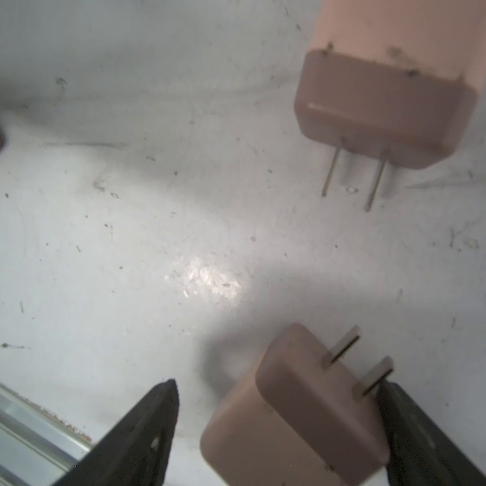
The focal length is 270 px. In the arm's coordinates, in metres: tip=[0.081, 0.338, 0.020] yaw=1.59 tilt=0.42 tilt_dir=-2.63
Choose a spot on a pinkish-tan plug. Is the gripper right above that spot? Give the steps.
Pinkish-tan plug: pixel (297, 413)
Where the gripper would land: (279, 398)
Error right in the image ≈ 0.009 m
Error up in the image ≈ 0.008 m, after correcting for the viewing angle (in raw pixels, the point is below the landing spot)
Image right, in the arm's axes = (cos(yaw), sin(yaw)) = (cos(1.59), sin(1.59)) = (-0.019, 1.000)
Image up, in the arm's axes = (-sin(yaw), cos(yaw)) = (-1.000, -0.019)
Move = error right × image right + error up × image up = 0.009 × (-0.019, 1.000) + 0.008 × (-1.000, -0.019) = (-0.008, 0.009) m
Target = tip + move = (0.081, 0.338) + (-0.008, 0.009) = (0.073, 0.347) m
Distance to move = √((-0.008)² + 0.009²) = 0.012 m
Lined up (within 0.02 m)? 0.012 < 0.02, so yes
